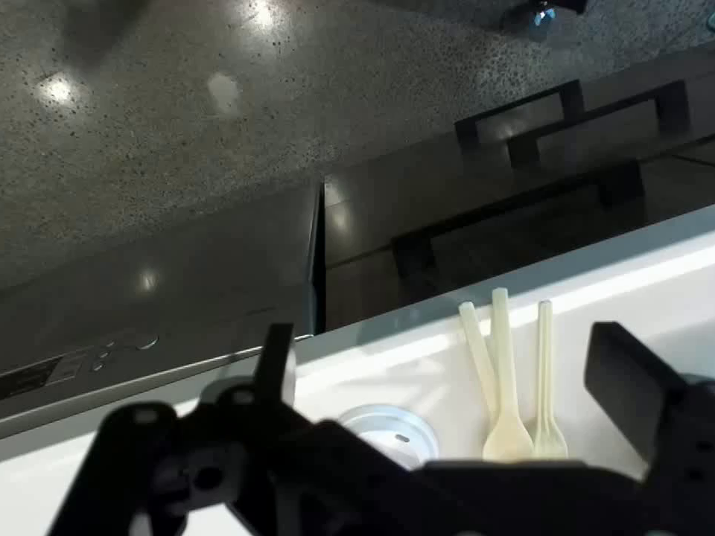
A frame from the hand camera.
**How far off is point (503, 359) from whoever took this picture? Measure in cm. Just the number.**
38

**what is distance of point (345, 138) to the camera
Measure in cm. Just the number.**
121

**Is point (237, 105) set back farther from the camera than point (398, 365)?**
yes

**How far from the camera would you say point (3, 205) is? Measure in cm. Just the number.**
121

